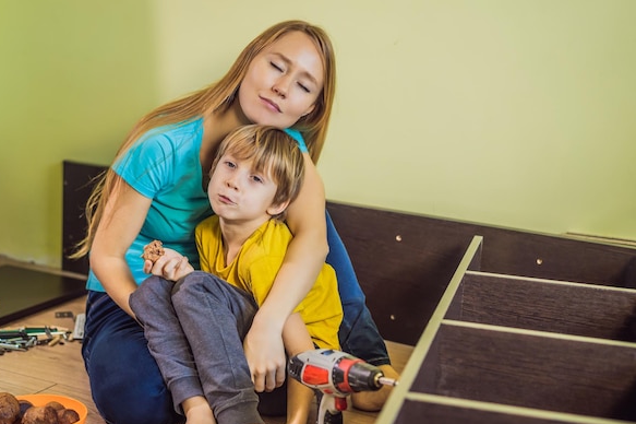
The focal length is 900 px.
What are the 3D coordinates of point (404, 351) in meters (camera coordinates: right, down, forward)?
(0.23, 0.37, 2.39)

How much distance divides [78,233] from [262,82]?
43.3 inches

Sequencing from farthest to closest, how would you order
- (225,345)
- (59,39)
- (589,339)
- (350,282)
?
1. (59,39)
2. (350,282)
3. (225,345)
4. (589,339)

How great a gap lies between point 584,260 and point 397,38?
2.38 ft

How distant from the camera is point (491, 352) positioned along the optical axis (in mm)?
1405

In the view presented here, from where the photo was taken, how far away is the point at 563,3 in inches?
84.5

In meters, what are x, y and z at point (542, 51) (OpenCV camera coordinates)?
(0.54, -0.39, 2.19)

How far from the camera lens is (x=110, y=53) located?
2.71 meters

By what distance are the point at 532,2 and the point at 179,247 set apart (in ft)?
3.37

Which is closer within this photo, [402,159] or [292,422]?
[292,422]

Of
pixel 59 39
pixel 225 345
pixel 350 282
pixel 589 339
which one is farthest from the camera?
pixel 59 39

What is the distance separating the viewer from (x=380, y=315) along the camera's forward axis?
2.47m

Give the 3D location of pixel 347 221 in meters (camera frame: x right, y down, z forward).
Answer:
(0.08, 0.03, 2.44)

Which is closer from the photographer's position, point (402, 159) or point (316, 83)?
point (316, 83)

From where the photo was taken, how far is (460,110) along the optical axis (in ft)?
7.51

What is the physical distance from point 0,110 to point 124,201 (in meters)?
1.19

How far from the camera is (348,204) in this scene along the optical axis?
2430 mm

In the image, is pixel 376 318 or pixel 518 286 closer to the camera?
pixel 518 286

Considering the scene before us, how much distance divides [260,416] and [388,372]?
411mm

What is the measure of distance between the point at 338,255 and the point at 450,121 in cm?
45

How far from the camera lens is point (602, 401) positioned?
1.39m

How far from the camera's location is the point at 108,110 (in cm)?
275

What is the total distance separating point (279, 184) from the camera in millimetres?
1908
